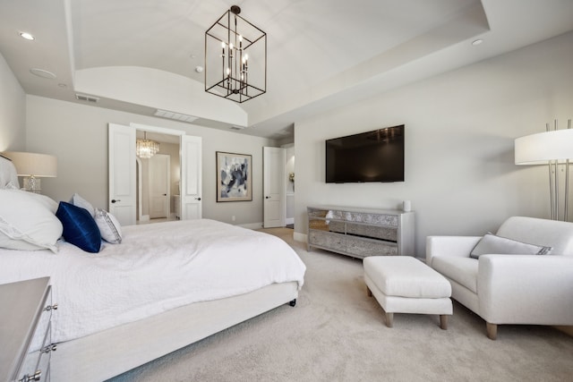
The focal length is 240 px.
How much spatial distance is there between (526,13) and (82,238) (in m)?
3.85

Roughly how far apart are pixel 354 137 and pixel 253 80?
1.99 m

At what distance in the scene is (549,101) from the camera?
2404 mm

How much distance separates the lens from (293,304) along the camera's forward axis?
2178 millimetres

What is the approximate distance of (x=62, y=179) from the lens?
153 inches

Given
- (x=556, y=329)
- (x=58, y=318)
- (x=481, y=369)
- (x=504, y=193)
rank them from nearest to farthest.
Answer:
(x=58, y=318)
(x=481, y=369)
(x=556, y=329)
(x=504, y=193)

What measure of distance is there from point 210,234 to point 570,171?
3486mm

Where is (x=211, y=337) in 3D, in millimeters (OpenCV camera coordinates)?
(-547, 1075, 1747)

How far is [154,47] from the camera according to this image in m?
3.47

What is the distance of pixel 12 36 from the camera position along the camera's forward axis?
2219 mm

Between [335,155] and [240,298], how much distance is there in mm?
3056

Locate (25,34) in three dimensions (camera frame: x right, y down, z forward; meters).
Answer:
(-2.41, -1.44, 2.20)

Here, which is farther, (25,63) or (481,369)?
(25,63)

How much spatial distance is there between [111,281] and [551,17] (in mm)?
3923

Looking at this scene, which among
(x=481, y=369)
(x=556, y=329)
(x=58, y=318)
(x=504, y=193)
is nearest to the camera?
(x=58, y=318)

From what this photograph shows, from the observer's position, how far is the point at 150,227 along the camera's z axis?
8.44 feet

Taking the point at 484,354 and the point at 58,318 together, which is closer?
the point at 58,318

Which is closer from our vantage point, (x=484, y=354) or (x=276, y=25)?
(x=484, y=354)

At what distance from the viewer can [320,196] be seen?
14.9 feet

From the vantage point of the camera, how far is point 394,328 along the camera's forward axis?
1866mm

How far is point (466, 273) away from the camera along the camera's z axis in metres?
1.94

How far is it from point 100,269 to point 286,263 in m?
1.27

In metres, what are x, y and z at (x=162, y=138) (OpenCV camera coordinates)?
(-3.60, -1.53, 6.92)
